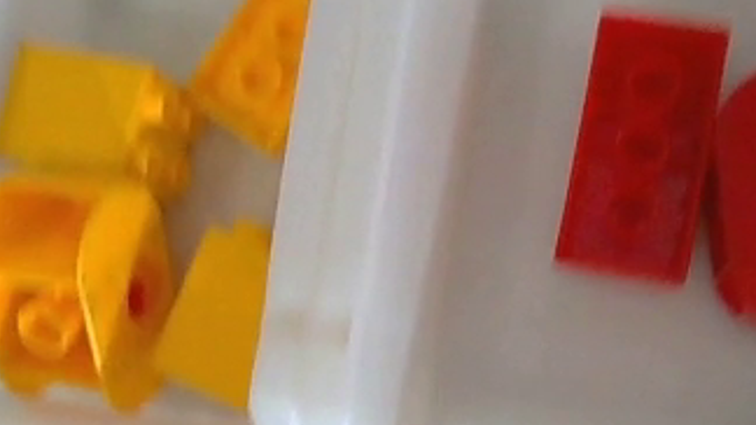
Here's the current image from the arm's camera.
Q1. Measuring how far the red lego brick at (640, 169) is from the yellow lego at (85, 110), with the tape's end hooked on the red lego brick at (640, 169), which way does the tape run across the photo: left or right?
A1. left

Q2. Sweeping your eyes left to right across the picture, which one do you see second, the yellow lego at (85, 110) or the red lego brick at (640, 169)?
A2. the red lego brick

